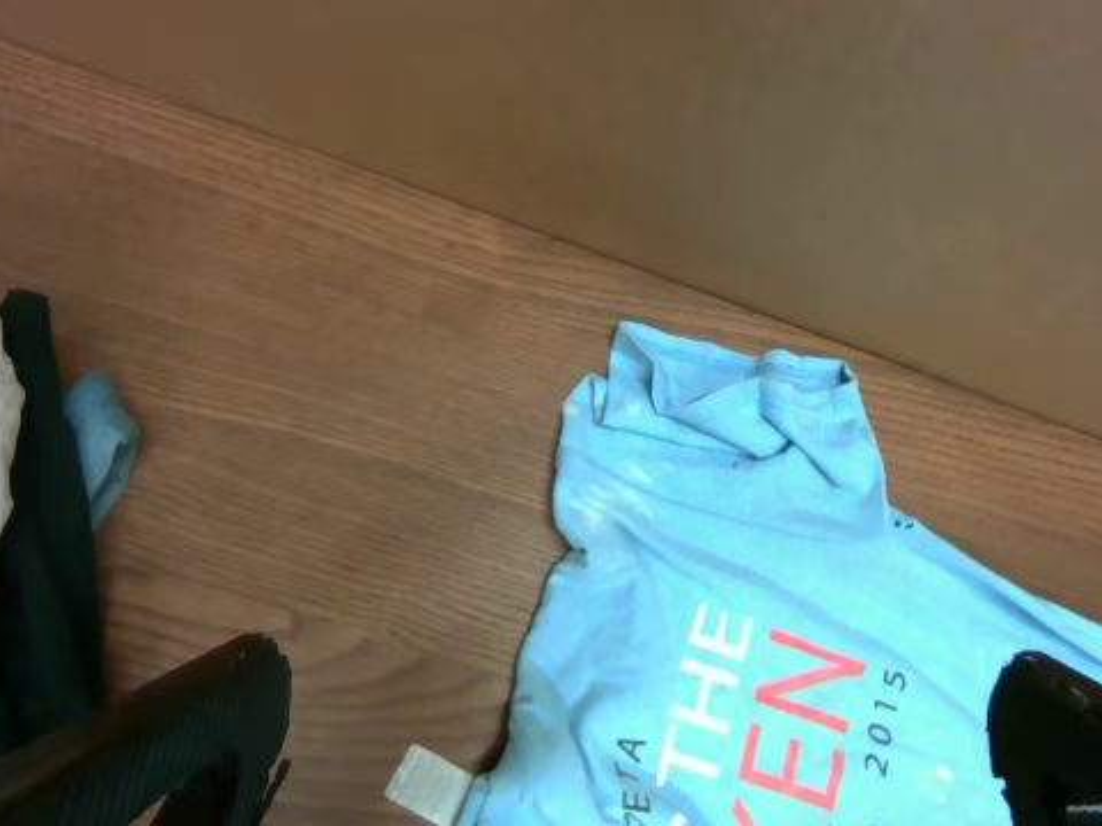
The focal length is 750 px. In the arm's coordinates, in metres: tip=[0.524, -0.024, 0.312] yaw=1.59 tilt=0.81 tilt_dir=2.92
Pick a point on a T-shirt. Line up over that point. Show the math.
T-shirt: at (772, 643)
Where the gripper would land: (497, 665)
Gap right in the image: about 0.151 m
Gap up in the image: about 0.013 m
Image right, in the arm's axes = (cos(yaw), sin(yaw)) = (cos(1.59), sin(1.59)) = (-0.019, 1.000)
Image up, in the arm's axes = (-sin(yaw), cos(yaw)) = (-1.000, -0.019)
Move = gap right * image right + gap up * image up = 0.151 * (-0.019, 1.000) + 0.013 * (-1.000, -0.019) = (-0.016, 0.151) m
Goal = tip + move = (0.524, -0.024) + (-0.016, 0.151) = (0.508, 0.127) m
Length of the move = sqrt((-0.016)^2 + 0.151^2) = 0.152 m
Lined up before moving (within 0.02 m)? 0.152 >= 0.02, so no
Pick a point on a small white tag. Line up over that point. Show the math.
Small white tag: at (425, 788)
Where the gripper would land: (497, 665)
Gap right in the image: about -0.031 m
Gap up in the image: about -0.057 m
Image right, in the arm's axes = (cos(yaw), sin(yaw)) = (cos(1.59), sin(1.59)) = (-0.019, 1.000)
Image up, in the arm's axes = (-sin(yaw), cos(yaw)) = (-1.000, -0.019)
Move = gap right * image right + gap up * image up = -0.031 * (-0.019, 1.000) + (-0.057) * (-1.000, -0.019) = (0.058, -0.030) m
Goal = tip + move = (0.524, -0.024) + (0.058, -0.030) = (0.582, -0.054) m
Length of the move = sqrt(0.058^2 + (-0.030)^2) = 0.065 m
Lined up before moving (within 0.02 m)? 0.065 >= 0.02, so no
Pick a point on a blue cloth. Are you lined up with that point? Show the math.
Blue cloth: at (104, 427)
Where the gripper would land: (497, 665)
Gap right in the image: about -0.186 m
Gap up in the image: about 0.100 m
Image right, in the arm's axes = (cos(yaw), sin(yaw)) = (cos(1.59), sin(1.59)) = (-0.019, 1.000)
Image up, in the arm's axes = (-sin(yaw), cos(yaw)) = (-1.000, -0.019)
Move = gap right * image right + gap up * image up = -0.186 * (-0.019, 1.000) + 0.100 * (-1.000, -0.019) = (-0.096, -0.188) m
Goal = tip + move = (0.524, -0.024) + (-0.096, -0.188) = (0.428, -0.212) m
Length of the move = sqrt((-0.096)^2 + (-0.188)^2) = 0.211 m
Lined up (within 0.02 m)? 0.211 >= 0.02, so no
